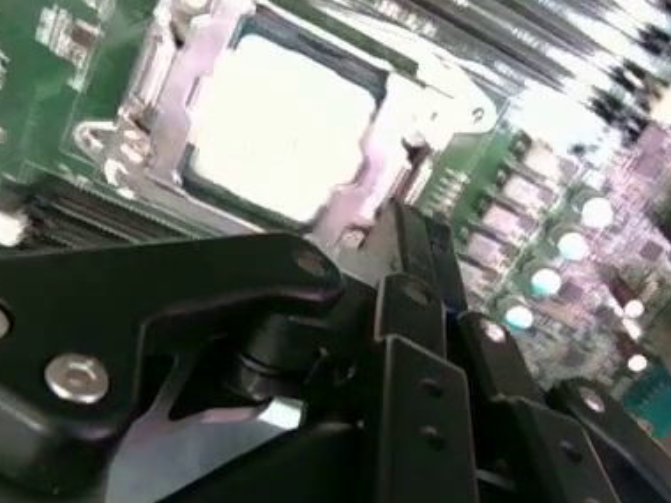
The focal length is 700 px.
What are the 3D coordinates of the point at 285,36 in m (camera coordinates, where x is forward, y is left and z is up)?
(0.184, 0.013, 0.055)

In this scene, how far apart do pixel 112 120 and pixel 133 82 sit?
0.01 meters

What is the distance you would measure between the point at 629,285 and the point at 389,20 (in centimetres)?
11.3

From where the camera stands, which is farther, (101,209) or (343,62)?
(101,209)

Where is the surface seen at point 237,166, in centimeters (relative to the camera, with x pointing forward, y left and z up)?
(19.8, 2.7, 2.3)

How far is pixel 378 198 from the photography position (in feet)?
0.67

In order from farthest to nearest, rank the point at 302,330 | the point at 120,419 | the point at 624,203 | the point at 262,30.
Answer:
the point at 624,203 > the point at 262,30 > the point at 302,330 > the point at 120,419

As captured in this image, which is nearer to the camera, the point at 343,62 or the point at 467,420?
the point at 467,420

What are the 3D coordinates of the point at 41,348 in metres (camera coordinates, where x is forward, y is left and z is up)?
(0.073, 0.031, -0.010)

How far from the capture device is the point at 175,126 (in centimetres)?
19.4

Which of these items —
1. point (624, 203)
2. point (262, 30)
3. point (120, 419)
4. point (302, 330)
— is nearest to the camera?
point (120, 419)

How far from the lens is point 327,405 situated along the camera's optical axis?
106 millimetres

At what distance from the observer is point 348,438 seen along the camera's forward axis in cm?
8.5

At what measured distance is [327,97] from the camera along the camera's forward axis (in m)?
0.19

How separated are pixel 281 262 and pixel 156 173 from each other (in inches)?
4.12

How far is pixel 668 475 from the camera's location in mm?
101

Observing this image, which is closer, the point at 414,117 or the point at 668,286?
the point at 414,117

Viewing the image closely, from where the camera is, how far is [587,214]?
0.20m

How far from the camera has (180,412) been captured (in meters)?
0.10

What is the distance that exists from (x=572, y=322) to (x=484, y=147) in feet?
0.23

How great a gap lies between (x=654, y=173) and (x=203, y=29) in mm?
134

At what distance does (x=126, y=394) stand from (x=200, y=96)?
0.13m

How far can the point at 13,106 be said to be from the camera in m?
0.20
